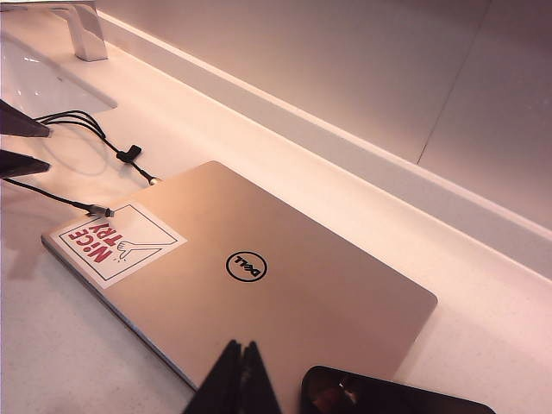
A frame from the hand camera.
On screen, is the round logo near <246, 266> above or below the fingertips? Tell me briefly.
In the image, the round logo near <246, 266> is above the fingertips.
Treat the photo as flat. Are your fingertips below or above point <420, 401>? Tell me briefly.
The fingertips appear above point <420, 401> in the photo.
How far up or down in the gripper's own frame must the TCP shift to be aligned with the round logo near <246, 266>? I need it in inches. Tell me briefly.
You'd move 6.6 in down.
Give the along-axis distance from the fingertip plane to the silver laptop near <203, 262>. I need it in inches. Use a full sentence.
The forward distance from the fingertips along the approach axis to the silver laptop near <203, 262> is 8.9 in.
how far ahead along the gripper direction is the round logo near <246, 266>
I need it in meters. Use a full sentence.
The forward offset of the round logo near <246, 266> from the gripper's fingertips along the gripper's axis is 0.230 m.
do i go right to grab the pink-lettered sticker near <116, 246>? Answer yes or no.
No
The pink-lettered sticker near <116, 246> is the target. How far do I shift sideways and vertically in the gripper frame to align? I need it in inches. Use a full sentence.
The gripper should go 6.0 in to the left and 5.7 in down.
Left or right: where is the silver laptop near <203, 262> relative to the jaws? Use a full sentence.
In this image, the silver laptop near <203, 262> sits on the gripper's left.
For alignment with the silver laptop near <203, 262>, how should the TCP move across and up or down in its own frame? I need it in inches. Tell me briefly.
Move 2.7 in to the left and 6.3 in down.
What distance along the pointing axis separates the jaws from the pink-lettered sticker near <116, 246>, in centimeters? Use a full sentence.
In the pointing direction, the distance still to close between the jaws and the pink-lettered sticker near <116, 246> is 23.1 cm.
